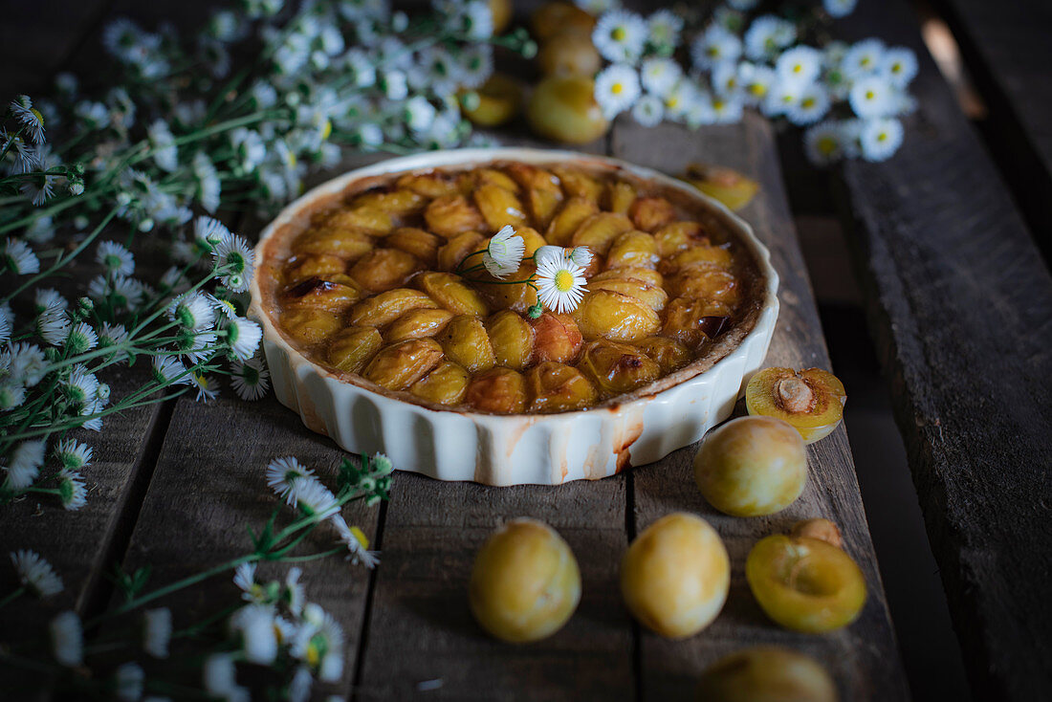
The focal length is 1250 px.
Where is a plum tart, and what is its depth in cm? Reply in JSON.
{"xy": [500, 338], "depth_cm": 58.1}
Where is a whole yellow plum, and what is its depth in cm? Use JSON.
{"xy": [524, 582], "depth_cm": 48.9}
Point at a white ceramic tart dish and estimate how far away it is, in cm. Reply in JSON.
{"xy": [515, 433], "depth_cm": 54.7}
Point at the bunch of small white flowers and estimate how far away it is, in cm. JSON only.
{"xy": [544, 275], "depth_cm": 57.7}
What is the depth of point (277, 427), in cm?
60.3
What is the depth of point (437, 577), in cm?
53.6
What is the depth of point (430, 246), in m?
0.639
